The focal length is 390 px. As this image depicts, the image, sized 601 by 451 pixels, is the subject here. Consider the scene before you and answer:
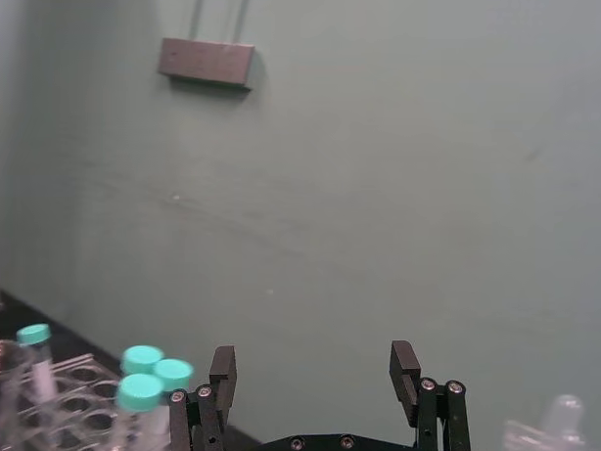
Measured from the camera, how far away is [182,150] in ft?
3.16

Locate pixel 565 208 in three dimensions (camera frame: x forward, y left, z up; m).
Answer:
(0.633, -0.436, 0.028)

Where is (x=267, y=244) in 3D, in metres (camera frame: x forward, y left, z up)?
(0.866, 0.074, -0.042)

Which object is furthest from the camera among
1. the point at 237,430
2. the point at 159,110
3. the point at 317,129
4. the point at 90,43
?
the point at 90,43

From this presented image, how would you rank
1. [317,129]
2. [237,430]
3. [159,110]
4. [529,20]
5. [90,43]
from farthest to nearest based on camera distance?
1. [90,43]
2. [159,110]
3. [317,129]
4. [529,20]
5. [237,430]

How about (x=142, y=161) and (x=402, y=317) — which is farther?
(x=142, y=161)

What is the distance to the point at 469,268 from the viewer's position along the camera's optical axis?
2.275 ft

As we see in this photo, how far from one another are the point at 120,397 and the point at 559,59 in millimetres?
776

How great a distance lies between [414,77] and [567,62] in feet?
0.80

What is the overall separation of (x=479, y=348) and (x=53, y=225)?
1.20m

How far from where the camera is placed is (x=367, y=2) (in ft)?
2.50

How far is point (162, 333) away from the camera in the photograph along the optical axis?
1.00 metres

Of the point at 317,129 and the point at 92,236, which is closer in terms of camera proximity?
the point at 317,129

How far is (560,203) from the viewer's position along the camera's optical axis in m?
0.64

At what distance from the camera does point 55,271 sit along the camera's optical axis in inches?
46.17

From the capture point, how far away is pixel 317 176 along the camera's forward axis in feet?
2.67

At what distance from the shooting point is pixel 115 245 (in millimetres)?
1061

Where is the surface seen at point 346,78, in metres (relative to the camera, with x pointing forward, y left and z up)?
(0.781, -0.095, 0.299)

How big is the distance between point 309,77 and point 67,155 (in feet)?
2.60

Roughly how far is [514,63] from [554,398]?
0.57m

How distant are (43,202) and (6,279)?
33.1 cm

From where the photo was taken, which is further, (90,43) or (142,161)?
(90,43)

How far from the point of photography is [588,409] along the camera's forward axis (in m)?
0.62
